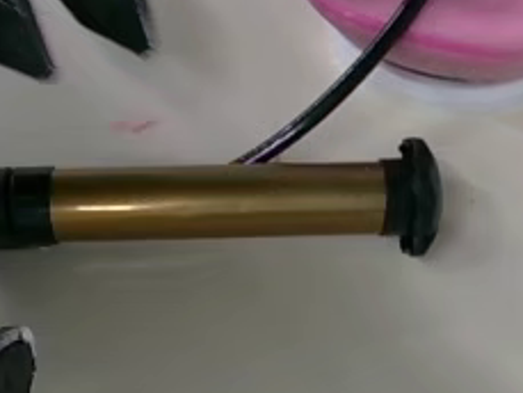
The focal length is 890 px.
<question>how far away is the gold barrel from the camera in this shot</question>
<answer>13.3 in</answer>
<question>Check whether the width of the gold barrel is under 0.44 in. Reply YES or NO.</question>
<answer>NO</answer>
<question>Figure out the length of the gold barrel.</question>
<answer>5.0 in</answer>
